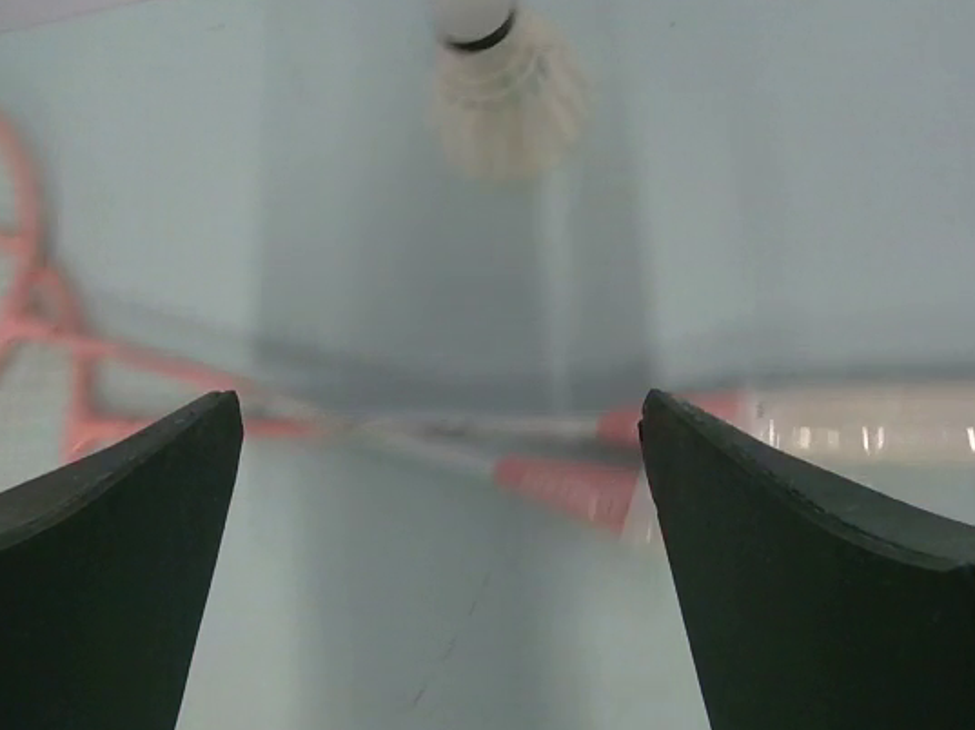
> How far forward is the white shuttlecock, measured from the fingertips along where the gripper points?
15 cm.
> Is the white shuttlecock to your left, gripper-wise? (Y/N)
N.
